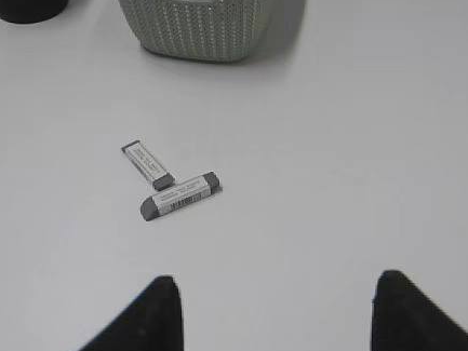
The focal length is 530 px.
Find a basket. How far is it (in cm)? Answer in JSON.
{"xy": [221, 28], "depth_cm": 48.8}
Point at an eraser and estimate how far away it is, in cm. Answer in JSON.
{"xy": [136, 152], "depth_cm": 44.0}
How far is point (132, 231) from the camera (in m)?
0.403
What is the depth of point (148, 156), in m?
0.438
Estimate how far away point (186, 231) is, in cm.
40.5
